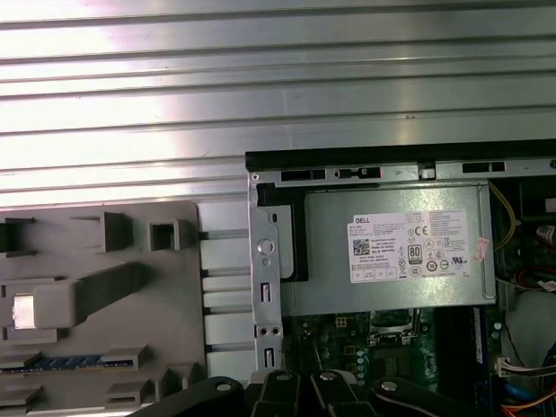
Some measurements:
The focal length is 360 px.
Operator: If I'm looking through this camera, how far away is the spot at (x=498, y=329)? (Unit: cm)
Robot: That's 35.8 cm.
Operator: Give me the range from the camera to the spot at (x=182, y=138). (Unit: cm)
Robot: Estimated at 38.3 cm.
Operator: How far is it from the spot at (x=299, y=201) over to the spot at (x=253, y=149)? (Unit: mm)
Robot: Approximately 186 mm.
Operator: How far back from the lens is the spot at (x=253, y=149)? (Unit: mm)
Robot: Maybe 384 mm.
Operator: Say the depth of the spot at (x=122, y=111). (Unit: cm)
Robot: I'd estimate 38.3 cm.
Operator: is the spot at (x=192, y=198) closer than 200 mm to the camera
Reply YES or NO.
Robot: NO.
